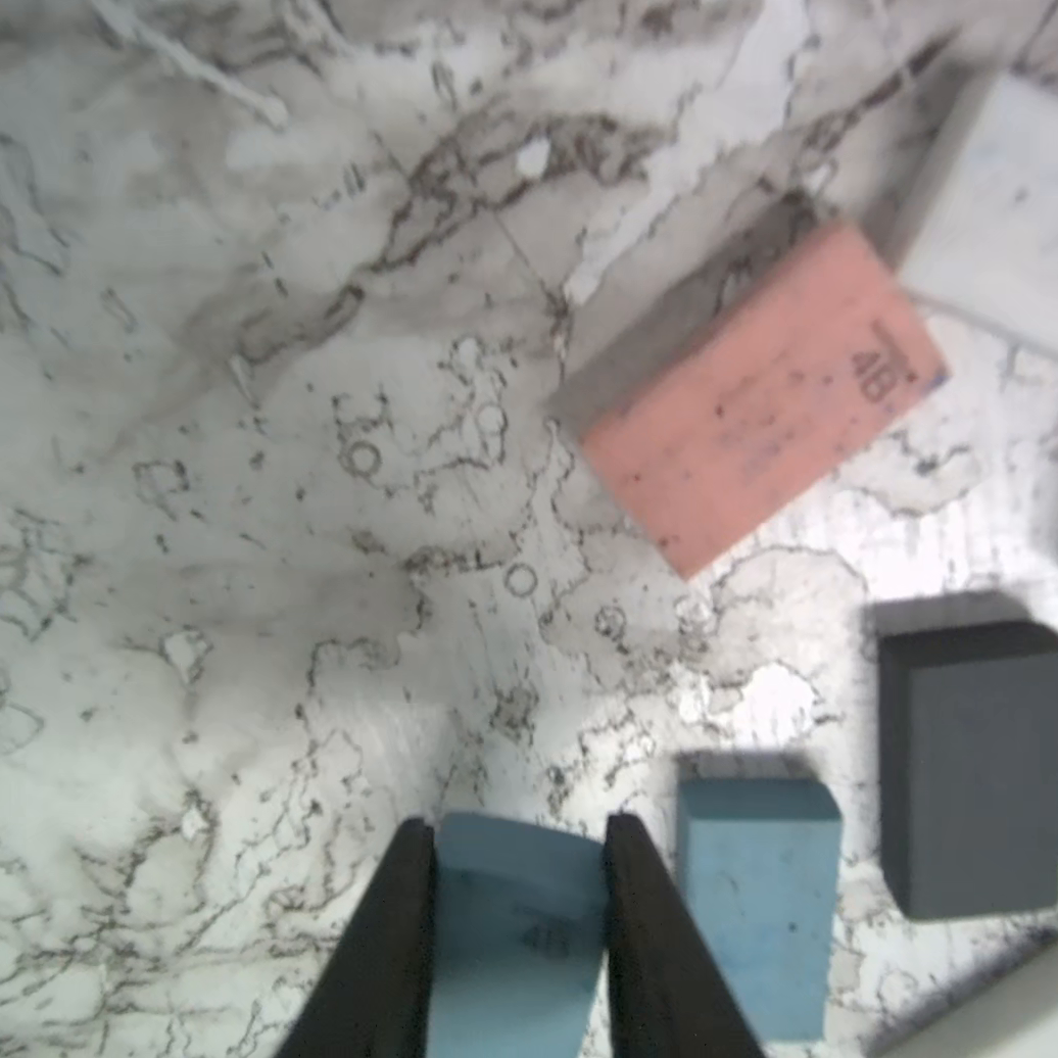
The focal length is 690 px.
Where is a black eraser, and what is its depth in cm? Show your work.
Position in the image: (970, 685)
Opposite edges: (976, 626), (976, 914)
Apparent span = 914 - 626 = 288 px
Real span ~ 4.5 cm
Distance from the camera = focal length * real span / apparent span = 690 * 4.5 / 288 = 10.8 cm
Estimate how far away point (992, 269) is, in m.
0.084
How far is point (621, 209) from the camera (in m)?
0.091
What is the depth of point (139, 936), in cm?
13.1
